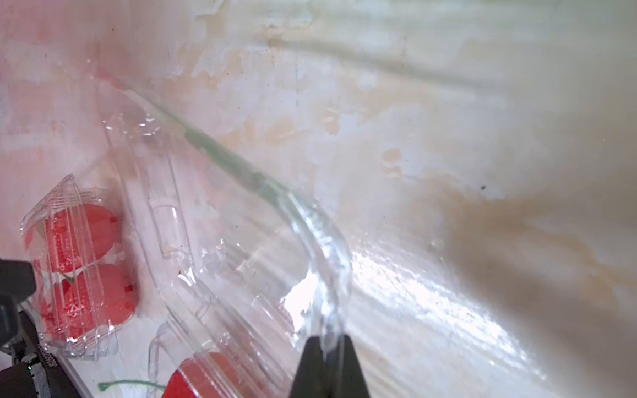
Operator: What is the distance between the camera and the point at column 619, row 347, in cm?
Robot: Approximately 9.6 cm.
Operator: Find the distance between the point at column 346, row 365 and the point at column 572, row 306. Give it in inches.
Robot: Around 2.4 in, point to point.
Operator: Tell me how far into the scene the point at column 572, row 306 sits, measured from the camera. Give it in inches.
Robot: The camera is 4.0 in from the point at column 572, row 306.
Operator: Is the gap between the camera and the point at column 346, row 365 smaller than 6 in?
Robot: yes
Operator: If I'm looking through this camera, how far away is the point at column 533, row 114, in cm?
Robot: Around 9.7 cm.
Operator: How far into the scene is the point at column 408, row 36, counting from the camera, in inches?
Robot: The point at column 408, row 36 sits about 4.5 in away.
